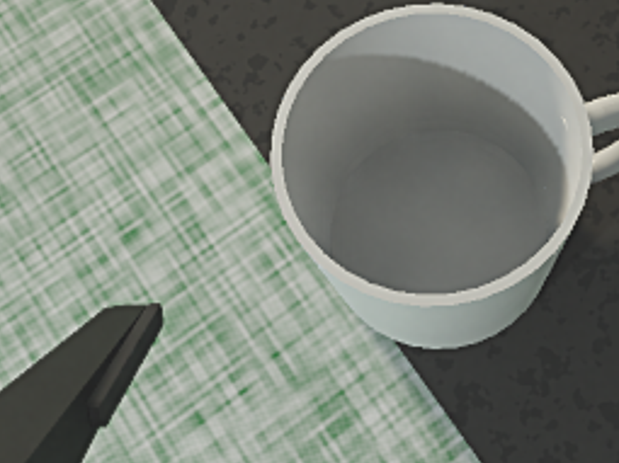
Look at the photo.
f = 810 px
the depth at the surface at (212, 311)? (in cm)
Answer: 32.4
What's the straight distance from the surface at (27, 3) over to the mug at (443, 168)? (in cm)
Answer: 19.7
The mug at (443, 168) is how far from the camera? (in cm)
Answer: 31.8
